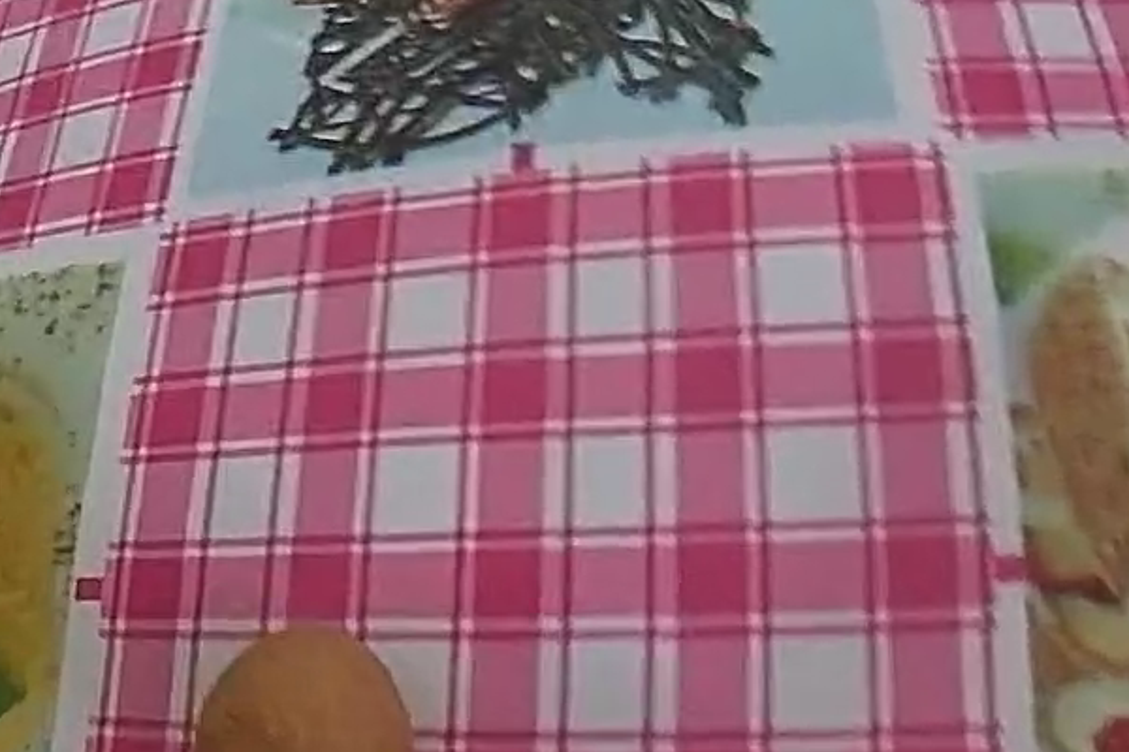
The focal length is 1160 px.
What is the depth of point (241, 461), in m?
0.163
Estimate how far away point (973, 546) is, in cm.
13.5
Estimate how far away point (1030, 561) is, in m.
0.133
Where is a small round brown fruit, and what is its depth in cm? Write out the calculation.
Position in the image: (303, 737)
Endpoints: (194, 738), (413, 738)
Apparent span = 413 - 194 = 219 px
True span ≈ 2.5 cm
Depth = focal length × true span / apparent span = 1160 × 2.5 / 219 = 13.2 cm
